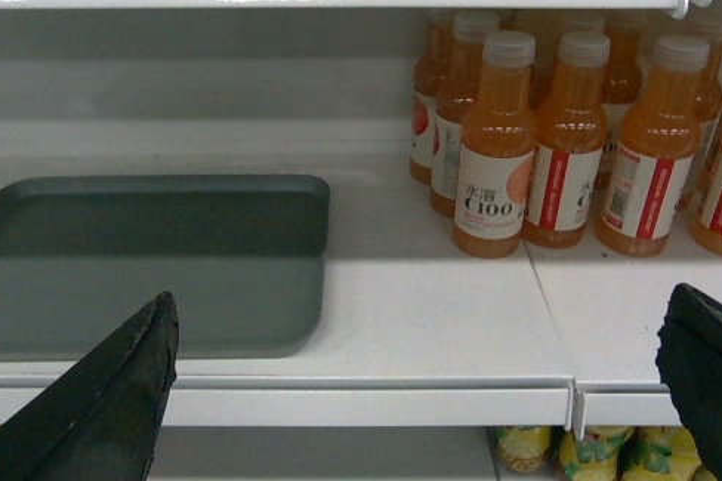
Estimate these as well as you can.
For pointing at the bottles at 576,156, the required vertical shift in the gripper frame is down.
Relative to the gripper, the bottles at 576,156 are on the right.
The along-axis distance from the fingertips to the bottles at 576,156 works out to 0.370 m.
